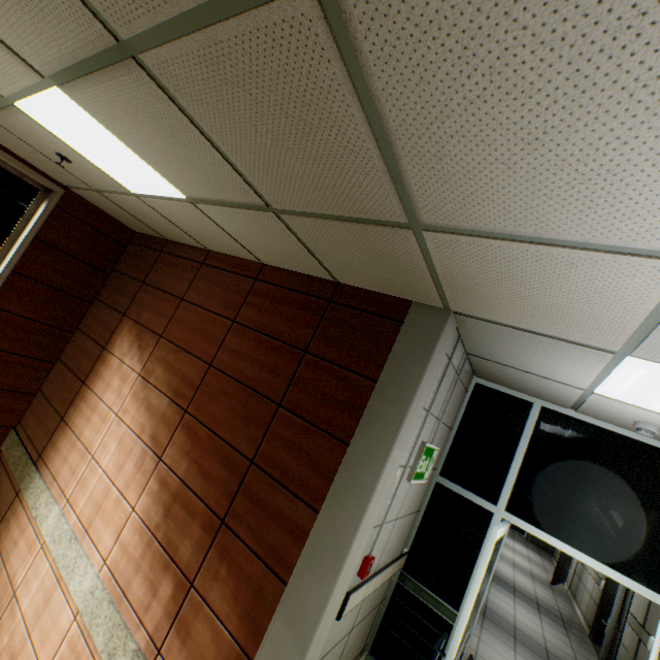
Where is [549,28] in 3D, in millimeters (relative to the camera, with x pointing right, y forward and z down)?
(462, 696, -636)

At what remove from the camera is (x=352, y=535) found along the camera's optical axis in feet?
7.01

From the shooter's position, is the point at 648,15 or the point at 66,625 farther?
the point at 66,625

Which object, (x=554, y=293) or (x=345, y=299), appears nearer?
(x=554, y=293)

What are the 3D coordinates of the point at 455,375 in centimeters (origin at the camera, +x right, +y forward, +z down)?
(123, 323, 45)

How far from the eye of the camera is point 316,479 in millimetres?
2414

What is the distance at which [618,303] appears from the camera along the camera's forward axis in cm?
145

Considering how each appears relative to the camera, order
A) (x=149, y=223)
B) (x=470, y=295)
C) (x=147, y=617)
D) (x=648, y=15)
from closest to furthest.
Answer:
(x=648, y=15) → (x=470, y=295) → (x=147, y=617) → (x=149, y=223)

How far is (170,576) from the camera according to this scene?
2670 mm

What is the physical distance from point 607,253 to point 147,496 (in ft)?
12.4

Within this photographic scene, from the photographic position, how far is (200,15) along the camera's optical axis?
106 cm

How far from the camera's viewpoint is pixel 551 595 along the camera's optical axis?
8.84 metres

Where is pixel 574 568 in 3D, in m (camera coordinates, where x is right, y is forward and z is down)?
(7.45, 10.04, 7.26)

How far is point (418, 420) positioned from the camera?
2.63m

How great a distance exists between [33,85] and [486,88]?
2.70 m

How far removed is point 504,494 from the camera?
3461 millimetres

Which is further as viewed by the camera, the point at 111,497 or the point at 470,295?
the point at 111,497

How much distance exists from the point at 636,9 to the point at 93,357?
543cm

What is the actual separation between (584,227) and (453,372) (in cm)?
214

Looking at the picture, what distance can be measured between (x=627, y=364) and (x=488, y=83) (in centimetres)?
193

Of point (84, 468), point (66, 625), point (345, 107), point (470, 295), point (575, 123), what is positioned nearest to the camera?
point (575, 123)

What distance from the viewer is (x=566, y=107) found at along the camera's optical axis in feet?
2.69

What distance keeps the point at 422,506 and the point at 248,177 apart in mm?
3764
